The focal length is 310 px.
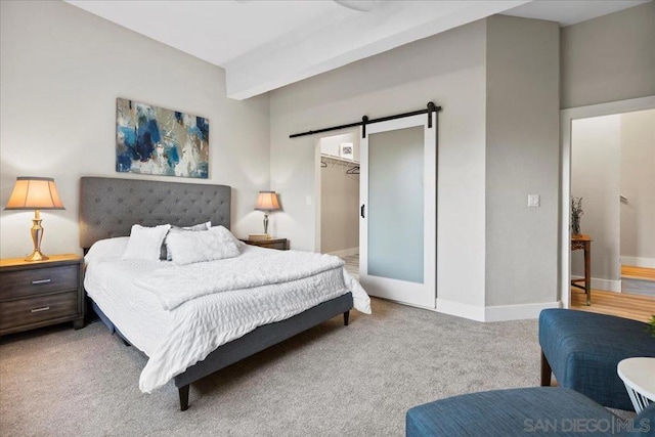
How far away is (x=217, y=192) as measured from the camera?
4066 millimetres

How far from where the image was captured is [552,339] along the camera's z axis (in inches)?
63.6

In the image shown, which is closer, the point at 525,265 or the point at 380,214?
the point at 525,265

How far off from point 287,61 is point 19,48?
2345 mm

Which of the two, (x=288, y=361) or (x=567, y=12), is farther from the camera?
(x=567, y=12)

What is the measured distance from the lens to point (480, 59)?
3.02 m

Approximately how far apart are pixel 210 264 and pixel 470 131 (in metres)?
2.74

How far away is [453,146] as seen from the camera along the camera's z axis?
3205 millimetres

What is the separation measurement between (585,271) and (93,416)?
4651mm

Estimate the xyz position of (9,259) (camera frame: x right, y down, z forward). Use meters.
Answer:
(-2.70, 0.35, 2.67)

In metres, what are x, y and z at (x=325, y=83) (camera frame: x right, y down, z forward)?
(-0.02, -1.81, 4.22)

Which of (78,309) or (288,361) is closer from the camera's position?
(288,361)

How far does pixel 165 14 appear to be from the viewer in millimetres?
3053

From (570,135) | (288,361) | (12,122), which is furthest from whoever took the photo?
(570,135)

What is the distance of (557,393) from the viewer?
3.64 feet

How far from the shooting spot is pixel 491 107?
9.89 feet

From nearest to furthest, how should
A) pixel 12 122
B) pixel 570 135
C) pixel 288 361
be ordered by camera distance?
pixel 288 361 < pixel 12 122 < pixel 570 135

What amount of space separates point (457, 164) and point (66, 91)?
3.85 m

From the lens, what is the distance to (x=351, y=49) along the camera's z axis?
290cm

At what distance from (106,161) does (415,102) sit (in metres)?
3.30

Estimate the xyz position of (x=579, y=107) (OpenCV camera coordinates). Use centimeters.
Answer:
(253, -111, 315)

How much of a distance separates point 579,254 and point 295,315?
427 centimetres

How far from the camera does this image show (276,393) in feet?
6.10
